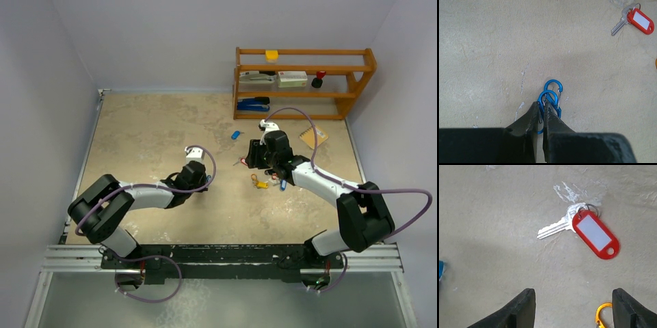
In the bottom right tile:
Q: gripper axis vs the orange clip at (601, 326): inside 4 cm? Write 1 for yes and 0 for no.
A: 0
